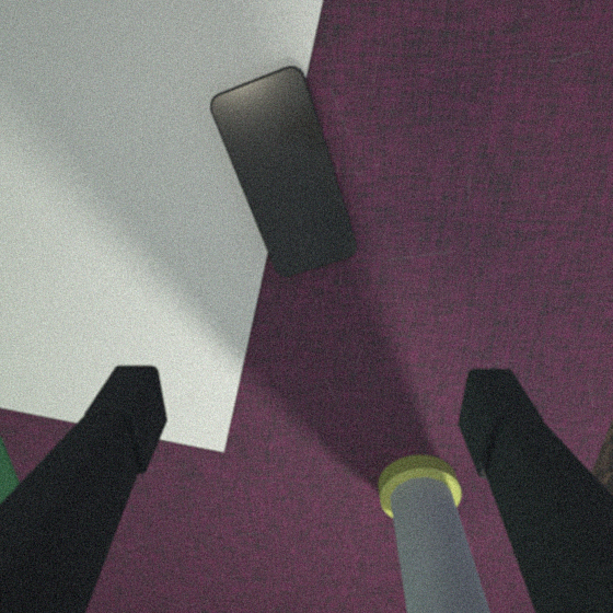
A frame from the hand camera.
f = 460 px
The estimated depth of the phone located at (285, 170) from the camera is 360 millimeters.
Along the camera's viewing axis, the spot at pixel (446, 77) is 336 millimeters out.
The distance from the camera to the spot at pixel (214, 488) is 539 millimeters.
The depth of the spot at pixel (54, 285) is 420 millimeters.
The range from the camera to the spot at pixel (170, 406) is 482 millimeters.
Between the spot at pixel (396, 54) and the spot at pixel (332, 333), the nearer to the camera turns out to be the spot at pixel (396, 54).
